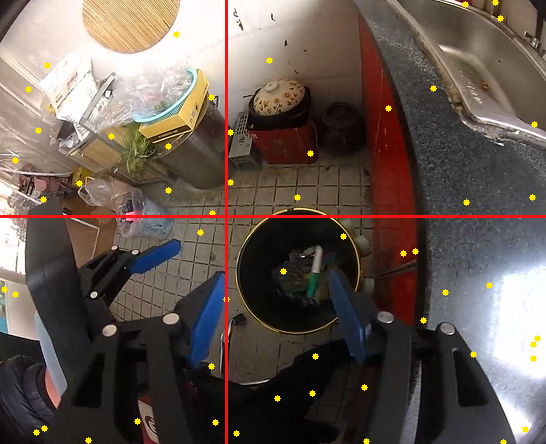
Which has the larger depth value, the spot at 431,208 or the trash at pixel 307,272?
The trash at pixel 307,272.

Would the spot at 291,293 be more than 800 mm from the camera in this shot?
Nope.

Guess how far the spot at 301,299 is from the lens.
542 mm.

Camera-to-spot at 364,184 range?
805 mm.

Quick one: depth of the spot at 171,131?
807 mm.

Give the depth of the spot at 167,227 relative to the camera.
1096 mm.

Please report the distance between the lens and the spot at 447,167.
127 mm.

